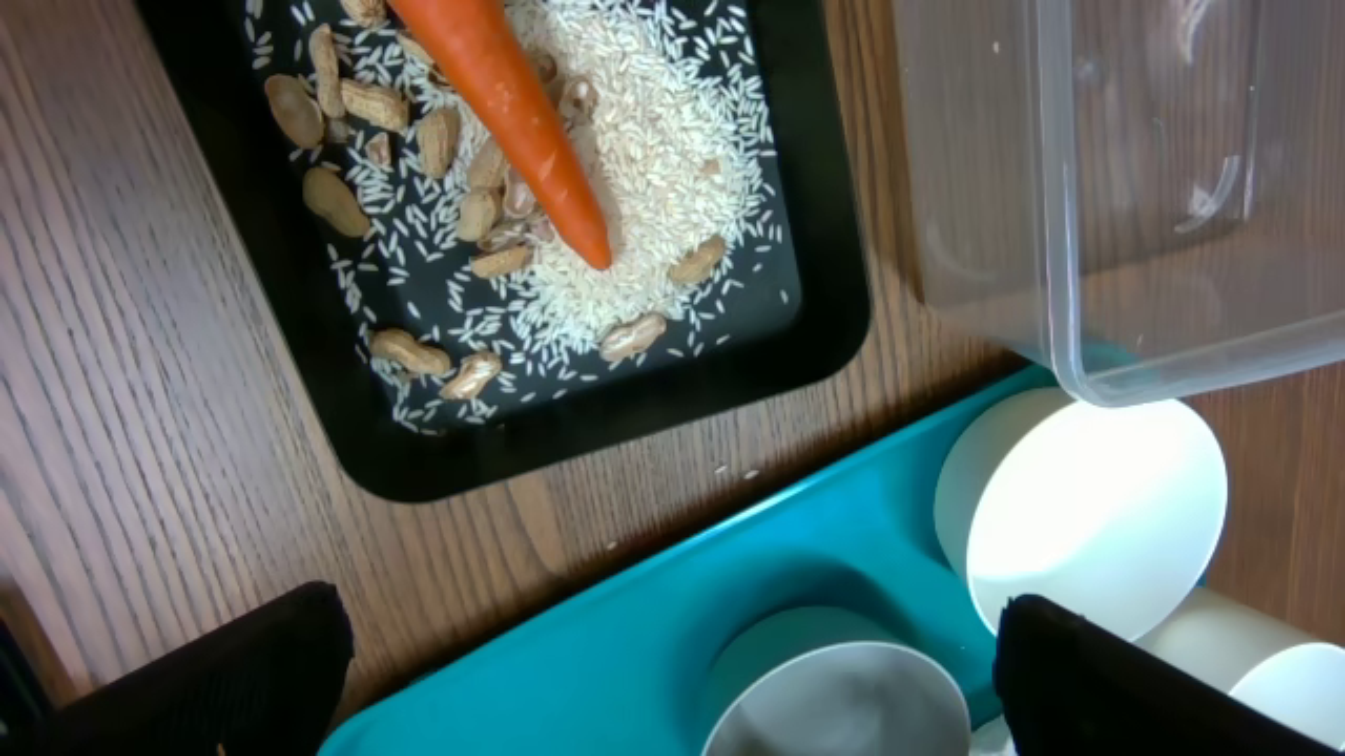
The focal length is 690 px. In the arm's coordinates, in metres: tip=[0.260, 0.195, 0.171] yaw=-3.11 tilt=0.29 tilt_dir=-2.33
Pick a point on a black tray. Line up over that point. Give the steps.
Black tray: at (412, 469)
Where the gripper would land: (579, 353)
Offset right in the picture ≈ -0.061 m
Offset up in the picture ≈ -0.035 m
Picture right, in the arm's axes = (cos(yaw), sin(yaw)) = (cos(-3.11), sin(-3.11)) = (-1.000, -0.032)
Picture up, in the arm's axes = (-sin(yaw), cos(yaw)) = (0.032, -1.000)
Move = offset right × picture right + offset up × picture up = -0.061 × (-1.000, -0.032) + (-0.035) × (0.032, -1.000) = (0.060, 0.037) m
Target = tip + move = (0.260, 0.195) + (0.060, 0.037) = (0.320, 0.232) m
Length of the move = √(0.060² + 0.037²) = 0.070 m
Lined up already (within 0.02 m)? 0.070 ≥ 0.02, so no
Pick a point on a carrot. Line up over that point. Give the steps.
Carrot: at (530, 127)
Where the gripper would land: (579, 353)
Offset right in the picture ≈ -0.015 m
Offset up in the picture ≈ 0.080 m
Picture right, in the arm's axes = (cos(yaw), sin(yaw)) = (cos(-3.11), sin(-3.11)) = (-1.000, -0.032)
Picture up, in the arm's axes = (-sin(yaw), cos(yaw)) = (0.032, -1.000)
Move = offset right × picture right + offset up × picture up = -0.015 × (-1.000, -0.032) + 0.080 × (0.032, -1.000) = (0.018, -0.080) m
Target = tip + move = (0.260, 0.195) + (0.018, -0.080) = (0.278, 0.115) m
Length of the move = √(0.018² + (-0.080)²) = 0.082 m
Lined up already (within 0.02 m)? 0.082 ≥ 0.02, so no
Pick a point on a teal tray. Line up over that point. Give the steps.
Teal tray: at (581, 685)
Where the gripper would land: (579, 353)
Offset right in the picture ≈ -0.004 m
Offset up in the picture ≈ -0.151 m
Picture right, in the arm's axes = (cos(yaw), sin(yaw)) = (cos(-3.11), sin(-3.11)) = (-1.000, -0.032)
Picture up, in the arm's axes = (-sin(yaw), cos(yaw)) = (0.032, -1.000)
Move = offset right × picture right + offset up × picture up = -0.004 × (-1.000, -0.032) + (-0.151) × (0.032, -1.000) = (-0.001, 0.151) m
Target = tip + move = (0.260, 0.195) + (-0.001, 0.151) = (0.259, 0.346) m
Length of the move = √((-0.001)² + 0.151²) = 0.151 m
Lined up already (within 0.02 m)? 0.151 ≥ 0.02, so no
